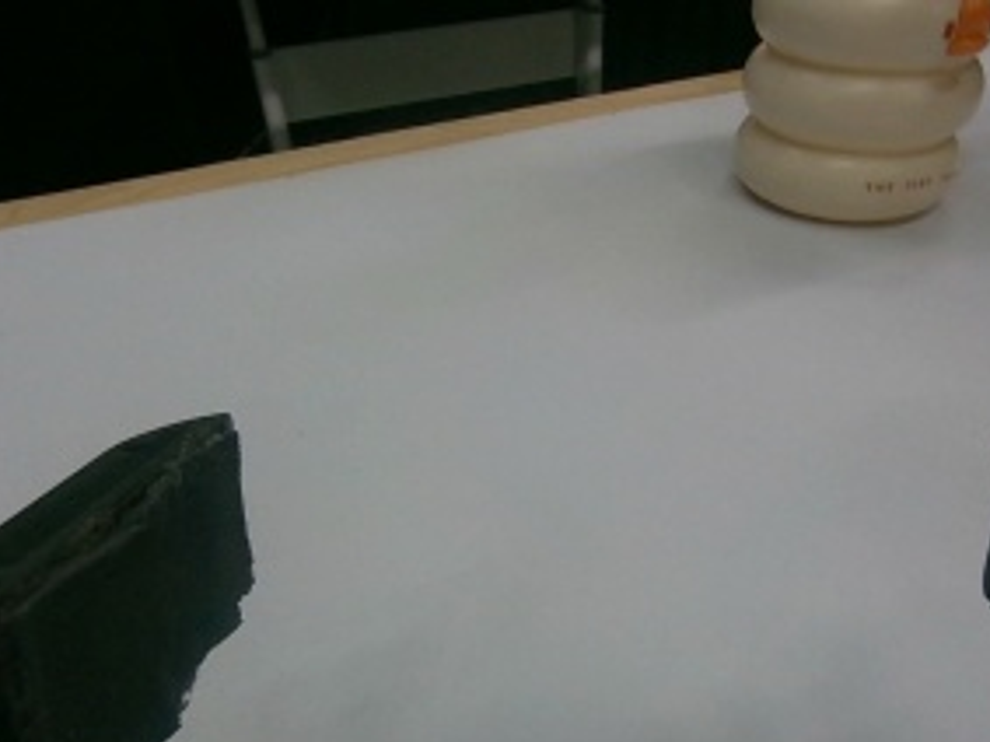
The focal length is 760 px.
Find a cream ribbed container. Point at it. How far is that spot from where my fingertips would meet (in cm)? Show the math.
Where the fingertips would meet: pixel (610, 470), depth ≈ 11.4 cm
Cream ribbed container: pixel (862, 82), depth ≈ 30.8 cm
Forward = object depth - fingertip depth = 30.8 - 11.4 = 19.4 cm
Right of the fingertips ≈ 11.9 cm
Down from the fingertips ≈ -14.5 cm
Distance = √(forward² + right² + down²) = √(19.4² + 11.9² + (-14.5)²) = 27.0 cm
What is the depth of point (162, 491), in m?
0.072
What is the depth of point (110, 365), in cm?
27.0
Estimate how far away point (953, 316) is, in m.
0.285
